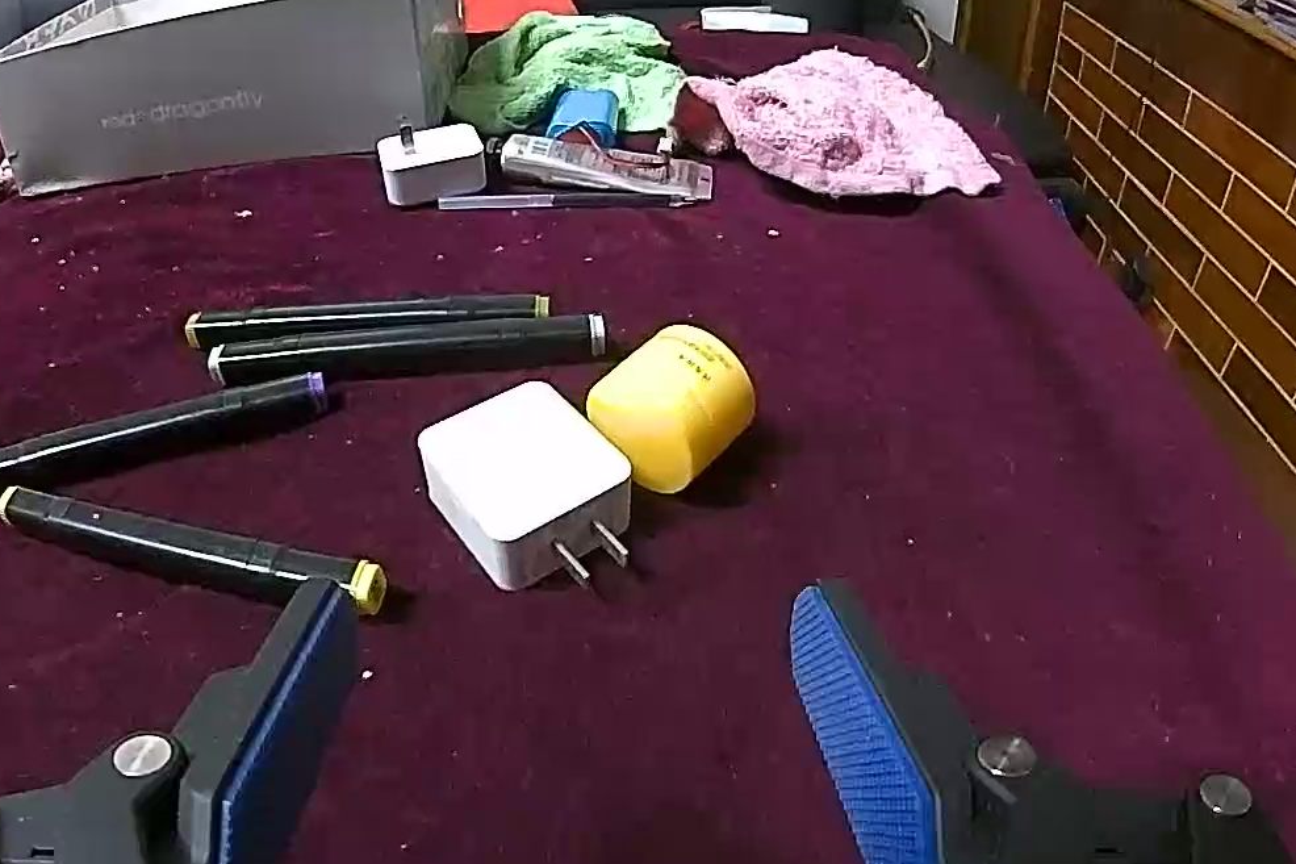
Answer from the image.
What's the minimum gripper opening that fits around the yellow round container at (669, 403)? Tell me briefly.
About 42mm, judging by the image.
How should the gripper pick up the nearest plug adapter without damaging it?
Grip it gently by the sides of its square body and avoid pressing on or bending the metal prongs.
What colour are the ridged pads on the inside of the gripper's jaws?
Blue
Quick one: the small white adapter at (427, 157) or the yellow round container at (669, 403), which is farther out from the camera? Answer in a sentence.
I think the small white adapter.
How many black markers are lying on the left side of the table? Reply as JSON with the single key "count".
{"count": 4}
